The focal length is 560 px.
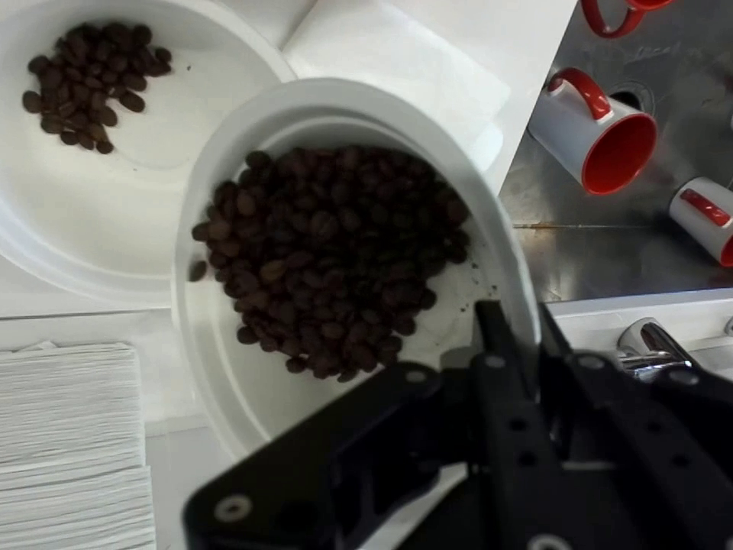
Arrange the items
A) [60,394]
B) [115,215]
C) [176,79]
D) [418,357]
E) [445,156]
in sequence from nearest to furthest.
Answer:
[445,156]
[418,357]
[176,79]
[115,215]
[60,394]

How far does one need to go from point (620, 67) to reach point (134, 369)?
1.850ft

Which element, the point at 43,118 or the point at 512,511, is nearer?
the point at 512,511

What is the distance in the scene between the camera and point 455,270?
0.188 meters

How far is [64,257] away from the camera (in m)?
0.278

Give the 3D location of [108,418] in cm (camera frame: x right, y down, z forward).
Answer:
(-14.9, 8.3, 33.8)

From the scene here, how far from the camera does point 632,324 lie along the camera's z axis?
614 mm

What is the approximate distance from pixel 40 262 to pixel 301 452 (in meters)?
0.224

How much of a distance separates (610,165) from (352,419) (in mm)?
541

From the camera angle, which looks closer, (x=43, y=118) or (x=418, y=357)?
(x=418, y=357)

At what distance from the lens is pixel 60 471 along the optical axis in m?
0.305

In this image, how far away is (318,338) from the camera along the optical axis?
216 mm

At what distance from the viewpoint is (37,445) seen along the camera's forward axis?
0.314 meters

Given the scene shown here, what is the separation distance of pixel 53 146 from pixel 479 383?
26.0 centimetres

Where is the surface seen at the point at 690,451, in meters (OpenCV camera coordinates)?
(0.053, 0.029, 0.088)

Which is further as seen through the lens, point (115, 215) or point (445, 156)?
point (115, 215)

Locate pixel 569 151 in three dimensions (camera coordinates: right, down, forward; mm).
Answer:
(198, -121, 536)

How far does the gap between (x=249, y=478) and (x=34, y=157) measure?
0.251 m

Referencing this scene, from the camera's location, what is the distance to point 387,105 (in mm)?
154

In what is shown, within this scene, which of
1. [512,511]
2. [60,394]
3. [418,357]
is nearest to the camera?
[512,511]

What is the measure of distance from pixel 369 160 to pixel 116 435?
0.780ft

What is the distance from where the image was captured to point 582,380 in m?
0.116

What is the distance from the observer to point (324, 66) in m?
0.296
